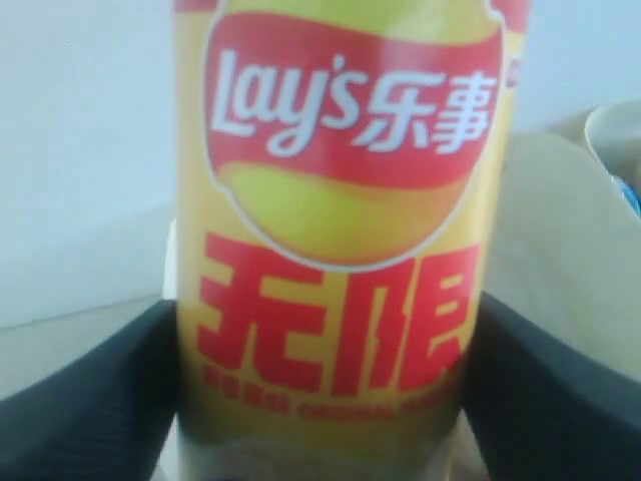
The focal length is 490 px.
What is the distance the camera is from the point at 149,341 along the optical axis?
9.8 cm

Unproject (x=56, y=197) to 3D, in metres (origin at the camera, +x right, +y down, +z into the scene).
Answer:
(-0.210, -0.016, 0.400)

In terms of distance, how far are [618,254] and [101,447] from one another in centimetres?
38.4

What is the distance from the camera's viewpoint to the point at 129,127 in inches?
14.00

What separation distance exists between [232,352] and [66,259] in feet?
1.409

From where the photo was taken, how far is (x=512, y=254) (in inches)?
19.30

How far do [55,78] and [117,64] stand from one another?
4.1 cm

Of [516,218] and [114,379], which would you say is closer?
[114,379]

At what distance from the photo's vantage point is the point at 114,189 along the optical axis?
1.323ft

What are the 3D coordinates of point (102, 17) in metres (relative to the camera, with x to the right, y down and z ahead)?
(-0.125, -0.116, 0.288)

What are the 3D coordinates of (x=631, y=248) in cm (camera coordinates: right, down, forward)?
(23.2, 2.3, 36.9)

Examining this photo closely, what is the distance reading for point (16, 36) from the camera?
11.40 inches

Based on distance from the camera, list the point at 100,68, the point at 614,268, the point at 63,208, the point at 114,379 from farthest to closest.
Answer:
the point at 63,208 → the point at 614,268 → the point at 100,68 → the point at 114,379

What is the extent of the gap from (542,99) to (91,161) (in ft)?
1.171

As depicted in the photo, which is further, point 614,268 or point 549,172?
point 549,172

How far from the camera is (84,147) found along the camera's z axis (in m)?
0.364

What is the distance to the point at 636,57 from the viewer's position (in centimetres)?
37.8

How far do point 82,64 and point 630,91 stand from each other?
416 mm

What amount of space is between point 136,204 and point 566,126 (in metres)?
0.377

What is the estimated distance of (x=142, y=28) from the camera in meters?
0.297

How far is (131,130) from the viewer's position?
0.358m

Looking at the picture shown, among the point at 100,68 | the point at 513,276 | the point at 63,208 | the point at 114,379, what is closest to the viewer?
the point at 114,379

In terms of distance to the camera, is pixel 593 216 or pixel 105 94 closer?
pixel 105 94
